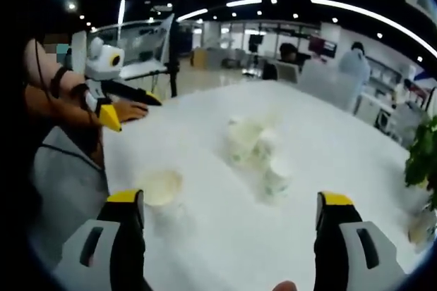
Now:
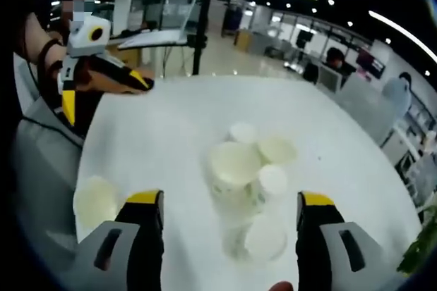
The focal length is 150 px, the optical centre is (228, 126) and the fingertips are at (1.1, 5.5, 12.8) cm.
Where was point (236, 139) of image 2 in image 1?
[236, 123]
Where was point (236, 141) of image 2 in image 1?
[238, 124]
